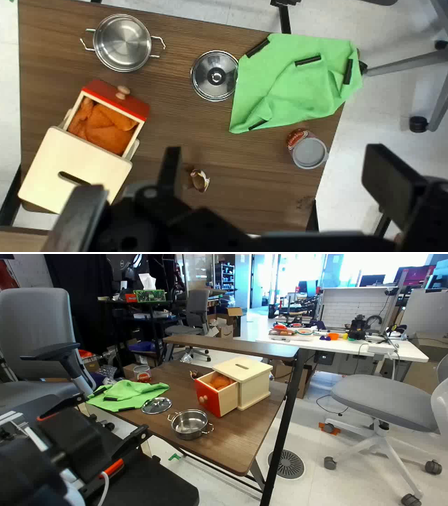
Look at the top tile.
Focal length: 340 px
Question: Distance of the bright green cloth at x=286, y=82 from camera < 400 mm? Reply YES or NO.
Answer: NO

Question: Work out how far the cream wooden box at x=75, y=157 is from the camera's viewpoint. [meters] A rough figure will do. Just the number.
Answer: 0.57

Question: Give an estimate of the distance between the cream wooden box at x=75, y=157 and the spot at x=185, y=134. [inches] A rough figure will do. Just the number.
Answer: 8

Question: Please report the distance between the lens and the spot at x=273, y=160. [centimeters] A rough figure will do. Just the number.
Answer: 71

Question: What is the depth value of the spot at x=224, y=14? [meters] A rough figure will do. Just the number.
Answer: 1.21

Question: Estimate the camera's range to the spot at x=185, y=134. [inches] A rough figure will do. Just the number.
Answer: 27

